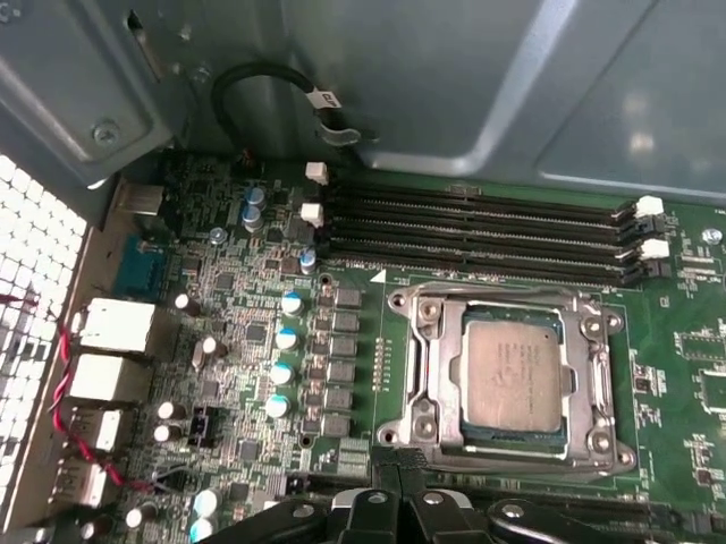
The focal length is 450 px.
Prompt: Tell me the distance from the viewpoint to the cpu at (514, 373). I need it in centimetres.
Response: 17.9

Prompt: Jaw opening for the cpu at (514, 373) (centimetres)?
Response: 4.1

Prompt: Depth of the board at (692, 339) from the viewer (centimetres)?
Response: 19.5

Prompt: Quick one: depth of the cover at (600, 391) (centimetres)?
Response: 17.9

